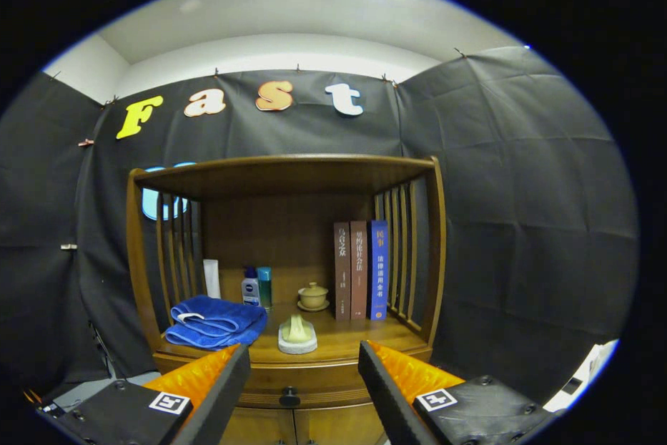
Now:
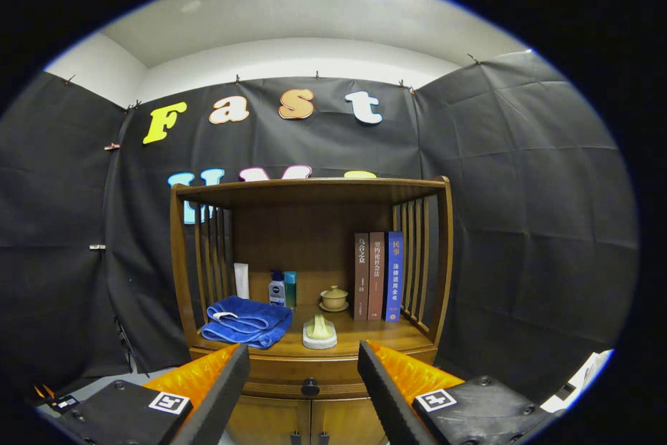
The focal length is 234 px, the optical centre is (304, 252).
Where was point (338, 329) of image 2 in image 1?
[318, 330]
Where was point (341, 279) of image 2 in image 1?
[320, 275]
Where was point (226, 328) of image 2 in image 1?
[191, 330]
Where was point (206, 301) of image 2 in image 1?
[170, 301]
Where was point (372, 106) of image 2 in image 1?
[353, 99]
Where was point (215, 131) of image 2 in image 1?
[190, 124]
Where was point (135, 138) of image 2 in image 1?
[109, 133]
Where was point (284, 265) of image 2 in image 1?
[257, 261]
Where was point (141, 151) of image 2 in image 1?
[114, 146]
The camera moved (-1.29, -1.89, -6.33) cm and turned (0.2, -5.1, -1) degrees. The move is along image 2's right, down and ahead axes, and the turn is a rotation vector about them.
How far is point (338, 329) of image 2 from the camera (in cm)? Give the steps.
Match in image 1: (318, 330)
Lens distortion: too large to triangulate
Depth by eye ≈ 55.9 cm
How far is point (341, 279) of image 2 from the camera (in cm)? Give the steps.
Match in image 1: (320, 275)
Lens distortion: small
With the camera's turn undone = (320, 275) rotated by (-0.2, 5.1, 1) degrees = (341, 277)
Parallax in y = 277 − 279 = -2 px, too small to triangulate
Depth by eye ≈ 76.4 cm
